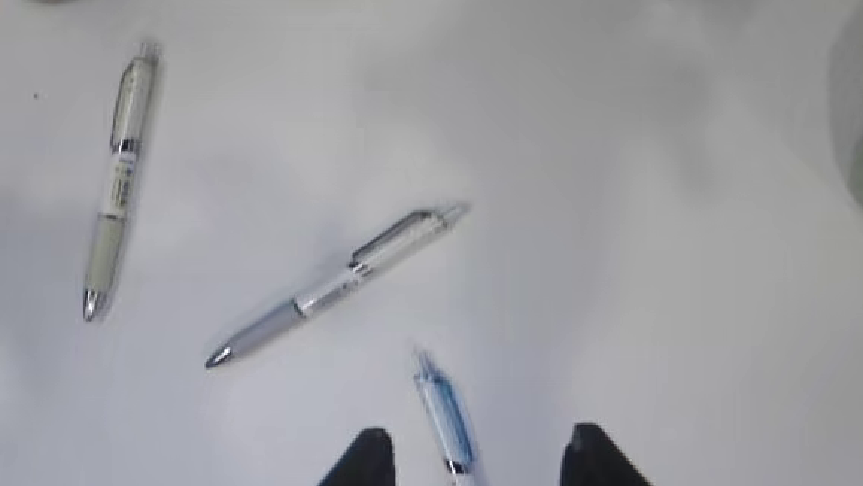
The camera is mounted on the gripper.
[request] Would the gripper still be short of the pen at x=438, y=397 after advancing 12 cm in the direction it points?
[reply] yep
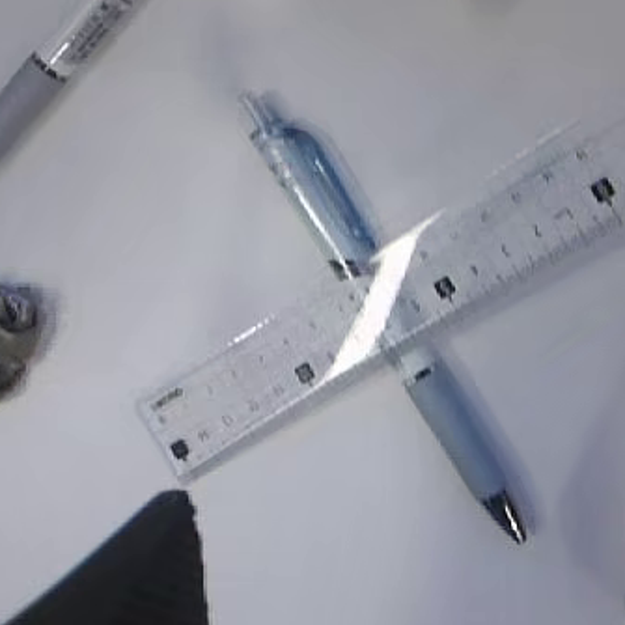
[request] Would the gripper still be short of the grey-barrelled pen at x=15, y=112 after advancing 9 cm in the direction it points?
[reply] yep
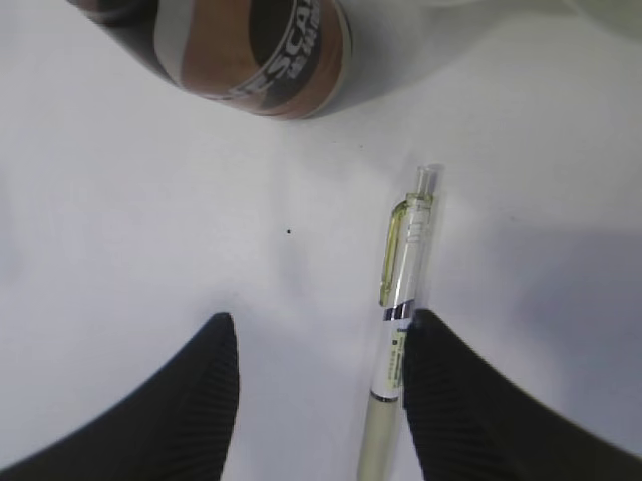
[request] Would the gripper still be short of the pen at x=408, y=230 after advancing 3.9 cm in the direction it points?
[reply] yep
